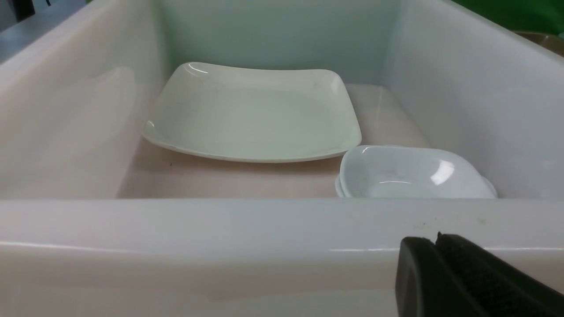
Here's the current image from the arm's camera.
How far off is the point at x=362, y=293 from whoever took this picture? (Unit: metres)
The camera is 0.135 metres from the point at x=362, y=293.
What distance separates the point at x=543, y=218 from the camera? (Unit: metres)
Around 0.140 metres.
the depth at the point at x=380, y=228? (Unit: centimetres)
About 13.4 centimetres from the camera.
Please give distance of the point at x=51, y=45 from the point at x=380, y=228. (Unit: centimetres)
About 25.3 centimetres.
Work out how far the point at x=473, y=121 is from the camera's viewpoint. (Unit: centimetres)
Maybe 39.3 centimetres.
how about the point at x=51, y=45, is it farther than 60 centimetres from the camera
No
